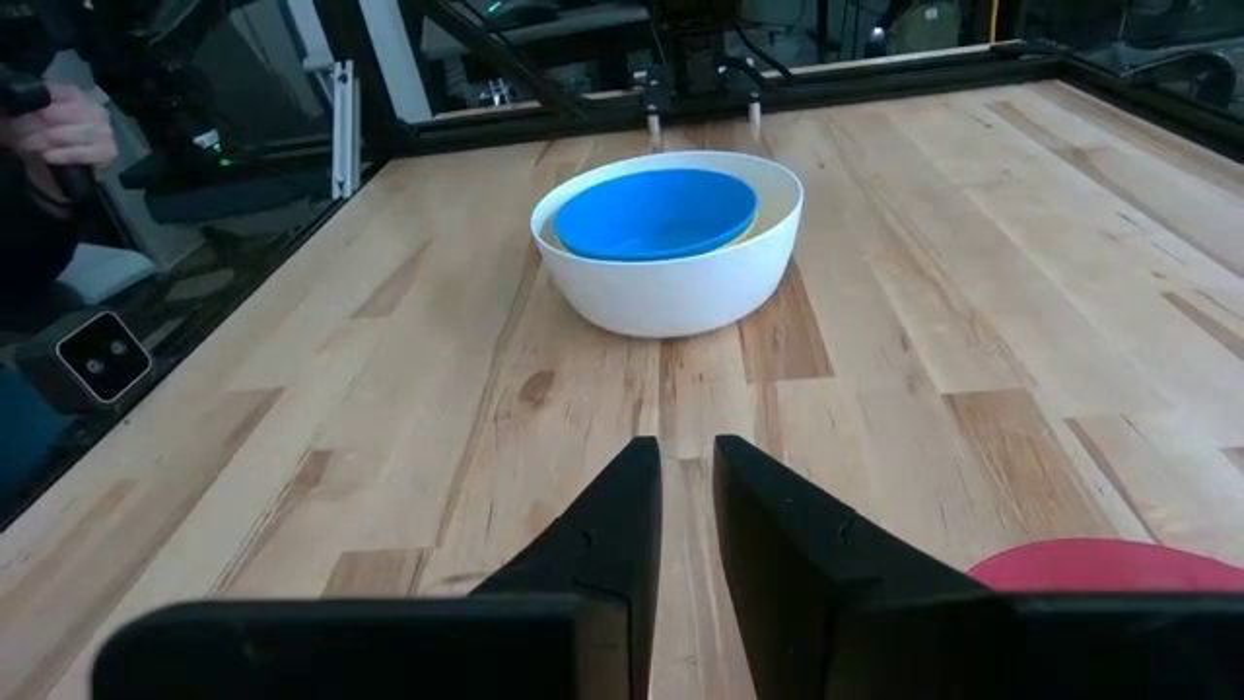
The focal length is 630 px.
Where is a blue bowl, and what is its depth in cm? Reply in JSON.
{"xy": [657, 214], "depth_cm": 41.6}
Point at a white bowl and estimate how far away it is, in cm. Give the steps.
Location: (663, 298)
Edges: (546, 262), (798, 226)
Apparent size = sqrt((798 - 546)**2 + (262 - 226)**2) = 255 px
Actual size ~ 13.5 cm
Depth = focal length * actual size / apparent size = 630 * 13.5 / 255 = 33.4 cm
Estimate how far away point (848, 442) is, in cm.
27.4
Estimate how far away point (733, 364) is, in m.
0.329
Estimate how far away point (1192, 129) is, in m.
0.484
